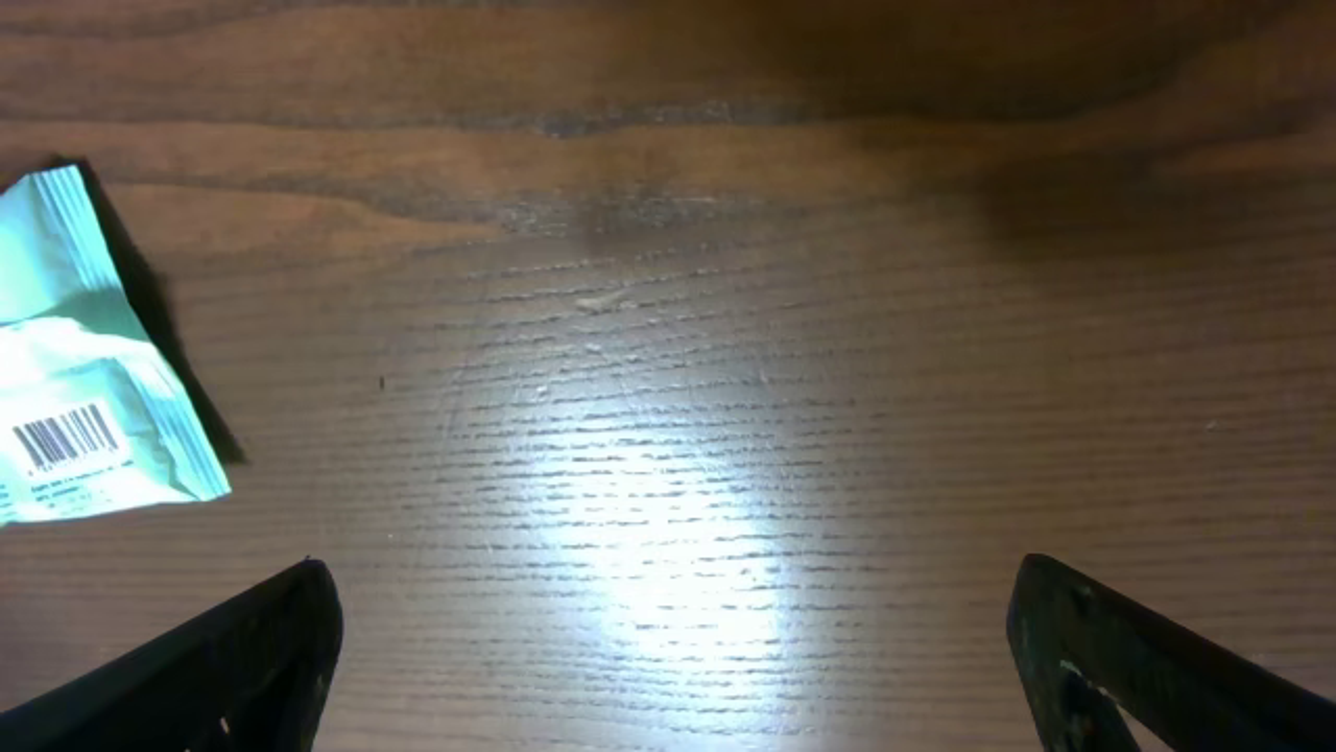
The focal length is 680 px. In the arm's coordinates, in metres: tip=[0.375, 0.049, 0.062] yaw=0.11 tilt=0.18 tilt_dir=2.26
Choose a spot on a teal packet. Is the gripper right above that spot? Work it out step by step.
Teal packet: at (105, 441)
Where the gripper would land: (692, 432)
Gap right in the image ≈ -0.146 m
Gap up in the image ≈ -0.004 m
Image right, in the arm's axes = (cos(yaw), sin(yaw)) = (cos(0.11), sin(0.11)) = (0.994, 0.110)
Image up, in the arm's axes = (-sin(yaw), cos(yaw)) = (-0.110, 0.994)
Move = gap right × image right + gap up × image up = -0.146 × (0.994, 0.110) + (-0.004) × (-0.110, 0.994) = (-0.145, -0.020) m
Target = tip + move = (0.375, 0.049) + (-0.145, -0.020) = (0.230, 0.029) m
Distance to move = √((-0.145)² + (-0.020)²) = 0.146 m
Lined up (within 0.02 m)? 0.146 ≥ 0.02, so no
